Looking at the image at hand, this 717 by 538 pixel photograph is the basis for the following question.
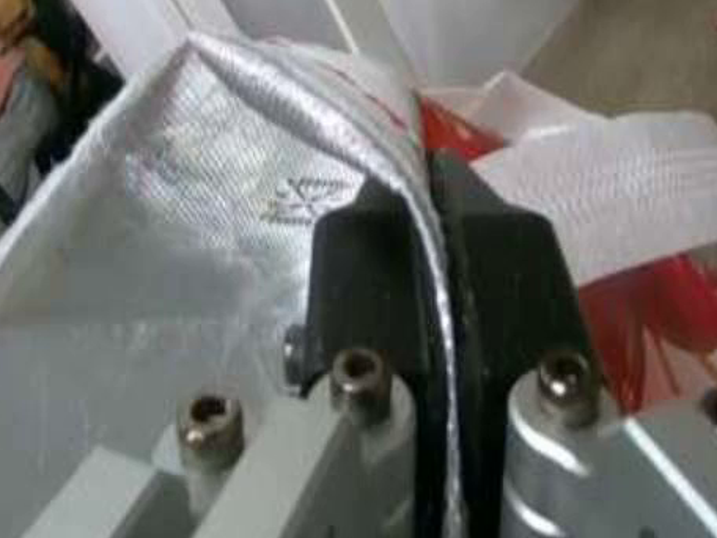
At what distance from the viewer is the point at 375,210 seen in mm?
123

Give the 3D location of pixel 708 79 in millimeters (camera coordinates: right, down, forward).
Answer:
(521, -212, 1116)

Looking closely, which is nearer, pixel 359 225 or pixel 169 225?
pixel 359 225

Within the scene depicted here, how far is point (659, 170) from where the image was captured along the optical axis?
177mm

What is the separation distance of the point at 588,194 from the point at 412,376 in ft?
0.299

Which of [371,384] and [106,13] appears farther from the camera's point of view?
[106,13]

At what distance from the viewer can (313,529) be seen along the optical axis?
3.05 inches

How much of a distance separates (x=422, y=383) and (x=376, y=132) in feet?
0.134

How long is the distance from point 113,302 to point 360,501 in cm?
10.9

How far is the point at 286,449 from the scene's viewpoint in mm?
81

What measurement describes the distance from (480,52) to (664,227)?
1.340 metres

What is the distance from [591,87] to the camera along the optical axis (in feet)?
4.296

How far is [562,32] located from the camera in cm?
148.6

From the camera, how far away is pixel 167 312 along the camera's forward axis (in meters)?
0.181

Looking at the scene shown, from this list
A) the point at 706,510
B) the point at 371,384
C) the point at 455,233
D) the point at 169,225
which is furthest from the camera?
the point at 169,225

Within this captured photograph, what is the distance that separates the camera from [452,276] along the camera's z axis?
0.375ft

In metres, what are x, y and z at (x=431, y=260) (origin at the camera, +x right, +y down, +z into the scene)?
(0.011, -0.001, 0.113)

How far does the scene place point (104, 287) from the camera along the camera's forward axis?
179 millimetres

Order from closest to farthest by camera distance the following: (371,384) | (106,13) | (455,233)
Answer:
1. (371,384)
2. (455,233)
3. (106,13)

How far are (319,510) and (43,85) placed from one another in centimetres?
217.0

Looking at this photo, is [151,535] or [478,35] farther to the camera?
[478,35]

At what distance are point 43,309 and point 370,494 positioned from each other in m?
0.122

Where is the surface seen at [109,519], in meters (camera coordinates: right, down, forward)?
(-0.025, 0.018, 0.077)
